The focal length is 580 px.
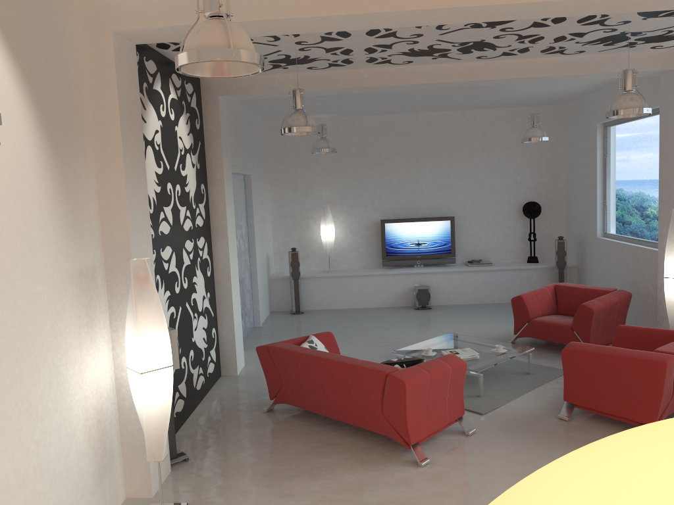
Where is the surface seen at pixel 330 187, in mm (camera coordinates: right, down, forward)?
(-118, -1223, 11010)

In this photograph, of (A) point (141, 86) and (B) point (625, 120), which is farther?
(B) point (625, 120)

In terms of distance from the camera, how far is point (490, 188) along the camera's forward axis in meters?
10.9

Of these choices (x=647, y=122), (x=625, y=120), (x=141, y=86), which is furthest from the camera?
(x=625, y=120)

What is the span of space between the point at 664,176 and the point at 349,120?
18.5 ft

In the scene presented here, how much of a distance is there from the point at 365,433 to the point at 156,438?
1.98 m

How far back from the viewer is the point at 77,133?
378 centimetres

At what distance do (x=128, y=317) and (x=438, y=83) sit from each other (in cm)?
438

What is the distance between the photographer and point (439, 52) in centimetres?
595

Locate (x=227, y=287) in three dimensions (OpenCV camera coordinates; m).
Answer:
(-1.30, 0.42, 6.92)

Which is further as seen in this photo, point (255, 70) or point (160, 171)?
point (160, 171)

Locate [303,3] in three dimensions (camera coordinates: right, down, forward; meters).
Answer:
(-0.22, -1.63, 3.81)

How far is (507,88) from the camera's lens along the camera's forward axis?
332 inches

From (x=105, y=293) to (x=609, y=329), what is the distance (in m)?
5.85

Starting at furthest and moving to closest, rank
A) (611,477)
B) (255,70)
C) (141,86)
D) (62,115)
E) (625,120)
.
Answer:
1. (625,120)
2. (141,86)
3. (62,115)
4. (255,70)
5. (611,477)

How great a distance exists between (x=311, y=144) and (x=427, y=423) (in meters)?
7.18

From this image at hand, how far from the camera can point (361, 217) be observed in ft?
36.2

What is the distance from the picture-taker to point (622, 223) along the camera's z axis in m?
8.72

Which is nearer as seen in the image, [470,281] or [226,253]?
[226,253]

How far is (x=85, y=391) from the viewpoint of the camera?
375 centimetres

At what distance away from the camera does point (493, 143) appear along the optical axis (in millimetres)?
10758

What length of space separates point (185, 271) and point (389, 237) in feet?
18.3

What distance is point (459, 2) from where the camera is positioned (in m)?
3.76
